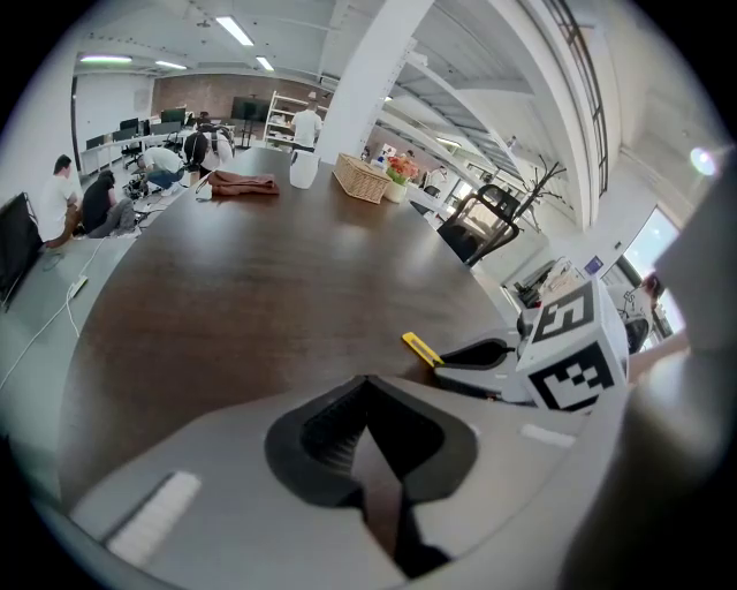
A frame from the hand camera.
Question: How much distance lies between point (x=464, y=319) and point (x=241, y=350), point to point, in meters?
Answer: Best guess: 0.367 meters.

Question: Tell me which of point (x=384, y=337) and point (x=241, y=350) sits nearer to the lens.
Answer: I'd say point (x=241, y=350).

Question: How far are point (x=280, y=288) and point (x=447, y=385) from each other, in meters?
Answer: 0.235 meters or so.

